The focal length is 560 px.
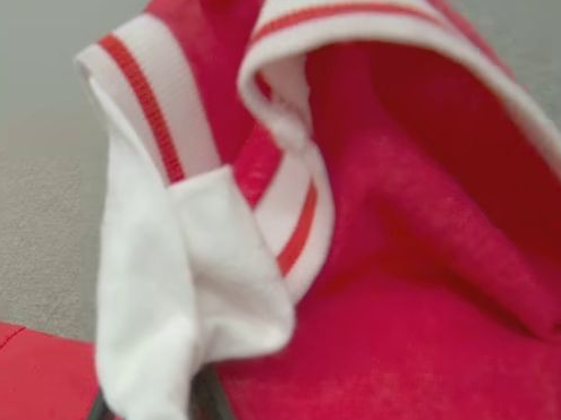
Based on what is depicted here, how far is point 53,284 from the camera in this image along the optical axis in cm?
26.5

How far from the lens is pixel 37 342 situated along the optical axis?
21.2 cm

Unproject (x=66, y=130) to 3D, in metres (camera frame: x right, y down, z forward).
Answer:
(-0.162, -0.063, 0.423)

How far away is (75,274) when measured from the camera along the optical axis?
0.26 meters

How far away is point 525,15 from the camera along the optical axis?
0.30 metres

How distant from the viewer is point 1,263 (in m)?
0.30

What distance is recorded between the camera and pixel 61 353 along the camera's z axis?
204 mm

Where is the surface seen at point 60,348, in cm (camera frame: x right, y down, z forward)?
(-8.7, 5.4, 20.8)

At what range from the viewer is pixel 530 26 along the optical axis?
29.1cm

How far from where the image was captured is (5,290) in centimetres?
28.1

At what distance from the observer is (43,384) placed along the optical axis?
0.19m
